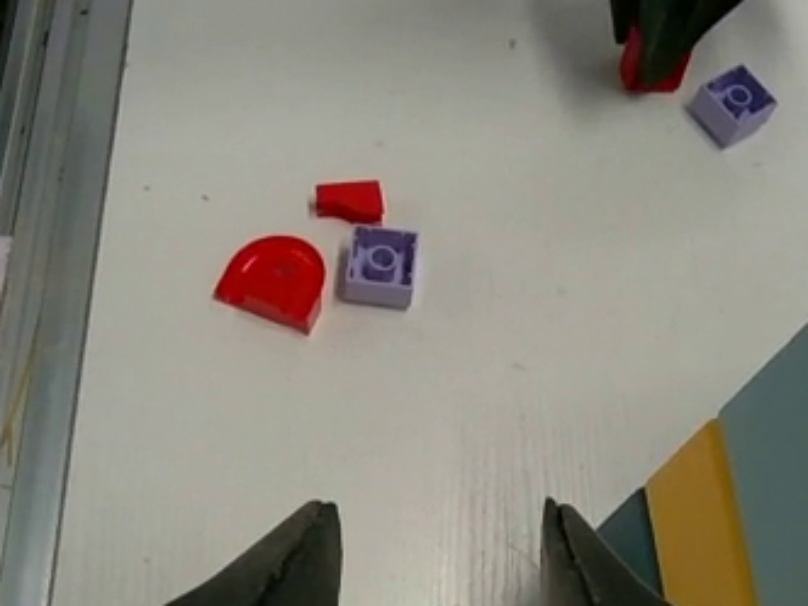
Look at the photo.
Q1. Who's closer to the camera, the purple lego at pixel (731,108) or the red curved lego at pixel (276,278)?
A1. The red curved lego.

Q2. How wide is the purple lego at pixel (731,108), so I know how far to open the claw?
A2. 40 mm.

